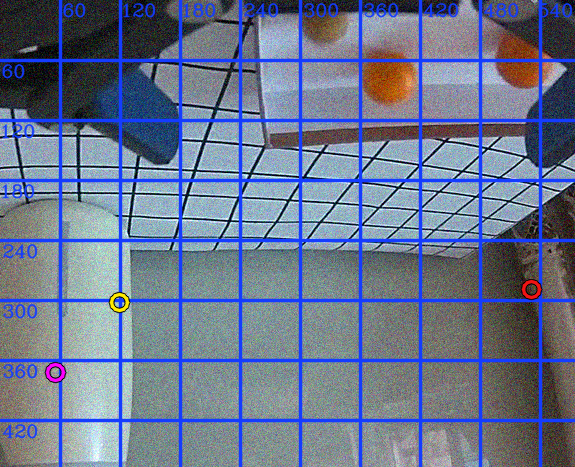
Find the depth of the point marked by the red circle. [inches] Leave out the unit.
26.2
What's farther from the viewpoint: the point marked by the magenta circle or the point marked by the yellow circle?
point marked by the yellow circle
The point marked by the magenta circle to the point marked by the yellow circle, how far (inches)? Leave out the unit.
3.3
